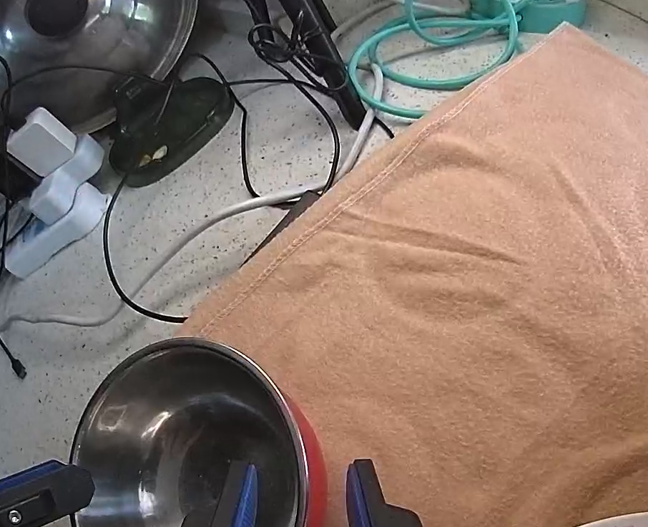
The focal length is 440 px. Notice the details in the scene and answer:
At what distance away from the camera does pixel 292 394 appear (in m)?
0.195

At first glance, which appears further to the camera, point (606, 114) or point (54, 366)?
point (54, 366)

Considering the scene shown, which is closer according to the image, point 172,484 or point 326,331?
point 172,484

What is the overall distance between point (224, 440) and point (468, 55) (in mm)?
344

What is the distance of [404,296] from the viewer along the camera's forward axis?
0.664ft

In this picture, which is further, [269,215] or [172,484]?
[269,215]

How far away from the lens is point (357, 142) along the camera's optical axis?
0.303m

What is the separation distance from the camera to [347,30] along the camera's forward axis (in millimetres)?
393

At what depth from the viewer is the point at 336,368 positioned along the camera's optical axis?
0.195m

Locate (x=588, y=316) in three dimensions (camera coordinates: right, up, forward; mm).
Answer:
(116, -17, 168)

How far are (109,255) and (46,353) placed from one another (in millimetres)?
100

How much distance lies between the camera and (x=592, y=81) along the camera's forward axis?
0.236m

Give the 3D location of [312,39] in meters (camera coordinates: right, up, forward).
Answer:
(-0.006, 0.159, 0.283)

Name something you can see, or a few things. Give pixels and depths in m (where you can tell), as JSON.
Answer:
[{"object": "pot lid", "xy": [62, 5]}, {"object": "tan towel", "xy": [513, 263], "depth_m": 0.191}]

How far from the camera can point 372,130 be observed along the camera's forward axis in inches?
12.34

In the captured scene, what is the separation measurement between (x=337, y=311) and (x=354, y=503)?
0.391 feet

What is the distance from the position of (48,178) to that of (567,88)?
0.411 metres

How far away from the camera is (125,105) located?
410mm
